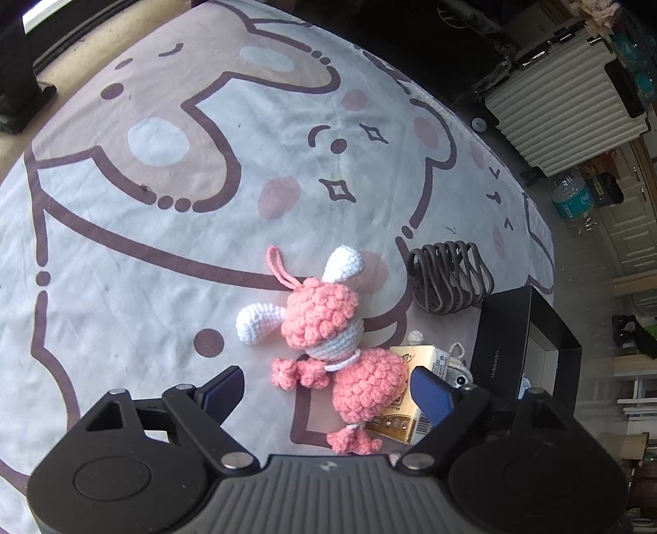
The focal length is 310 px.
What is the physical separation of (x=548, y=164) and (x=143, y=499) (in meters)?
1.120

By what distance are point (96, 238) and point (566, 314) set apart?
121.8 cm

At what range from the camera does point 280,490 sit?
52 mm

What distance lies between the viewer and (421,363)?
0.724 feet

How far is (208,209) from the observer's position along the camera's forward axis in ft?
0.712

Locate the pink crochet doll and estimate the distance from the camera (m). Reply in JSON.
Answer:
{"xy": [329, 341], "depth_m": 0.197}

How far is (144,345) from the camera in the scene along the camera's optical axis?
0.184 meters

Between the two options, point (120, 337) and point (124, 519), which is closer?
point (124, 519)

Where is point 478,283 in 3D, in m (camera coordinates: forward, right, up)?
(0.271, 0.145, 0.017)

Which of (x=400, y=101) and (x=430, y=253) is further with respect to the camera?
(x=400, y=101)

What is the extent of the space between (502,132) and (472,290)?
2.589ft

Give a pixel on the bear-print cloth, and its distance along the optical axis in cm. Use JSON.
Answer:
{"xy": [144, 247], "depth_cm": 19.3}

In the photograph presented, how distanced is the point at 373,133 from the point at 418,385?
28.6 cm

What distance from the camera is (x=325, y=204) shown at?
26.0cm

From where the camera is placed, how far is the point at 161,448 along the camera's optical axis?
5.9 cm

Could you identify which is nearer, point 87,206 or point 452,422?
point 452,422

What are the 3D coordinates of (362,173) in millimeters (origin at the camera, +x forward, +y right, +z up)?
(285, 35, 125)

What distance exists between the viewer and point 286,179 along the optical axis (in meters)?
0.248

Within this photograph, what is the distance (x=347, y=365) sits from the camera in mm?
203
